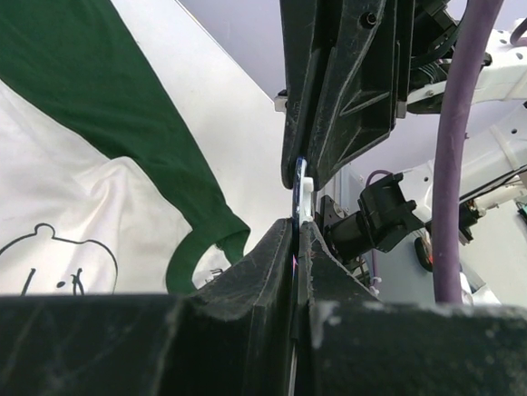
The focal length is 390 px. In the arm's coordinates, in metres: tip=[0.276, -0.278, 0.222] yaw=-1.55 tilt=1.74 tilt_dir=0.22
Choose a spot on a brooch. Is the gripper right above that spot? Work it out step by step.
Brooch: pixel (301, 185)
Spot straight below the gripper: (40, 395)
Error right in the image ≈ -0.007 m (measured in the arm's xy plane; from this camera angle, the point appears right of the landing spot)
Error up in the image ≈ 0.013 m
Image right, in the arm's axes = (cos(yaw), sin(yaw)) = (cos(-1.55), sin(-1.55)) = (0.021, -1.000)
Image up, in the arm's axes = (-sin(yaw), cos(yaw)) = (1.000, 0.021)
Move = error right · image right + error up · image up = -0.007 · (0.021, -1.000) + 0.013 · (1.000, 0.021) = (0.013, 0.007) m
Target = tip + move = (0.276, -0.278) + (0.013, 0.007) = (0.289, -0.271) m
Length of the move = √(0.013² + 0.007²) = 0.015 m
Lined up (within 0.02 m)? 0.015 < 0.02, so yes
